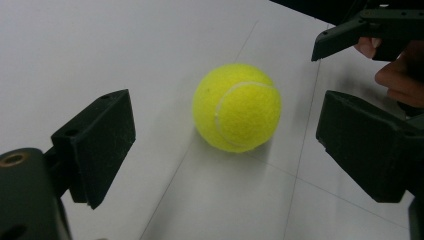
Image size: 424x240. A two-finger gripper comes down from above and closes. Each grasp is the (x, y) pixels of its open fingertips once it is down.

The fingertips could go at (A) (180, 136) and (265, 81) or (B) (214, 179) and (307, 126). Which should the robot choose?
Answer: A

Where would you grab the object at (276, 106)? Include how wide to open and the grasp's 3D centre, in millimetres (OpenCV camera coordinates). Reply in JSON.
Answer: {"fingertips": [[183, 87], [287, 139]], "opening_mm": 87, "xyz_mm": [17, -5, 162]}

